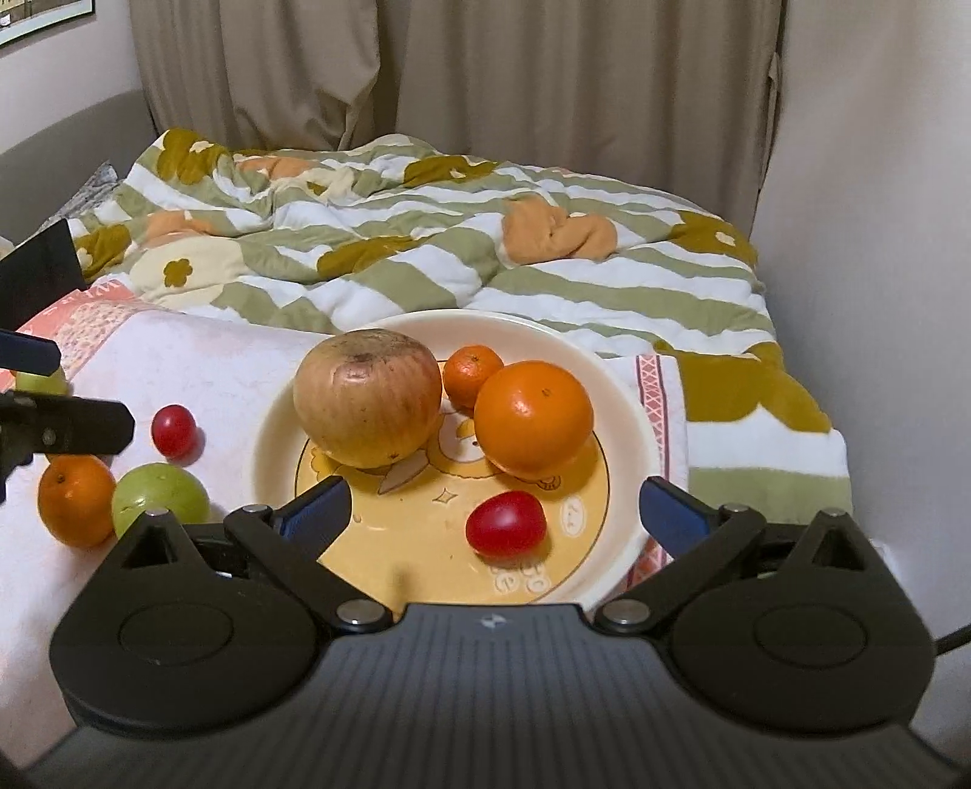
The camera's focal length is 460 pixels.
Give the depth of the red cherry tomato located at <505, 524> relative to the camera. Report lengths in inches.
7.2
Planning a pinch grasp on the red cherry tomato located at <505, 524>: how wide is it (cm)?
3.5
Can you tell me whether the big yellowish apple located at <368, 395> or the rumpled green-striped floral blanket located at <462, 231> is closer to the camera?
big yellowish apple
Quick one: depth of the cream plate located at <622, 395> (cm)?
23.3
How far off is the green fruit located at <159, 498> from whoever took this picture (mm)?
158
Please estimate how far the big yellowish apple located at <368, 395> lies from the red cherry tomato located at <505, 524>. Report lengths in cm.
7.9
